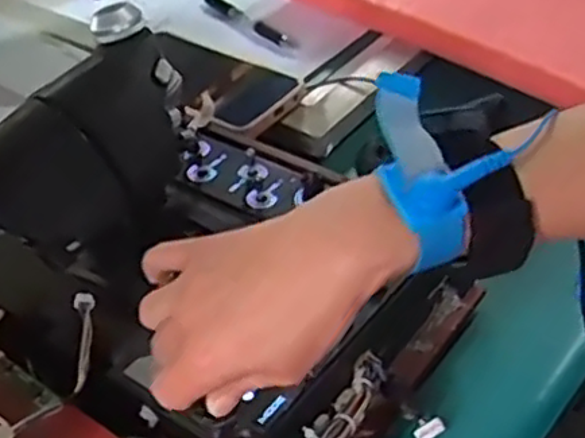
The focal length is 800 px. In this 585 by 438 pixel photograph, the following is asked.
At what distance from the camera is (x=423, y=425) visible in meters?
0.43

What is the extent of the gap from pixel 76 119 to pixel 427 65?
0.36 meters

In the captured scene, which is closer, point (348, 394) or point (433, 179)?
point (433, 179)

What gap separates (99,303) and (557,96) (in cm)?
39.7

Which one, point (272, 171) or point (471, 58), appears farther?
point (471, 58)

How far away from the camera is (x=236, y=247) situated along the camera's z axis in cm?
32.9

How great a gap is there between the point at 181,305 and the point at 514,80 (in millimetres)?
409

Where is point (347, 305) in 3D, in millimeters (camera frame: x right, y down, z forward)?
(21, 34, 311)

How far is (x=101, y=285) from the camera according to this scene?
43.1 centimetres

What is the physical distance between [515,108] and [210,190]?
289 millimetres

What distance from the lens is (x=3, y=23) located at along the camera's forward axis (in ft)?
2.62

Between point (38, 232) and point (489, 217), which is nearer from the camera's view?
point (489, 217)

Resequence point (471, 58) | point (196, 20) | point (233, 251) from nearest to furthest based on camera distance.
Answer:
point (233, 251) → point (471, 58) → point (196, 20)

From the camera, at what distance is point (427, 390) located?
45.0 centimetres

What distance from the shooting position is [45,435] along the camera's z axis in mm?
352

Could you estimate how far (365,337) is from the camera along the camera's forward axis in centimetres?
40.8

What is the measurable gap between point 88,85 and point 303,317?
0.660 feet

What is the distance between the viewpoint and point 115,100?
0.44 meters

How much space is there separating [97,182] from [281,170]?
124mm

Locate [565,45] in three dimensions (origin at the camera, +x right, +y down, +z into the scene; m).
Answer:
(0.236, -0.150, 0.716)

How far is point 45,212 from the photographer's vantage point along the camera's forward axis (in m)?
0.41

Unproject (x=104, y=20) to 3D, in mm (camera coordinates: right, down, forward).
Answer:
(-110, -115, 474)

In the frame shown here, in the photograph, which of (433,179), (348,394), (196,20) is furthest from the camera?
(196,20)
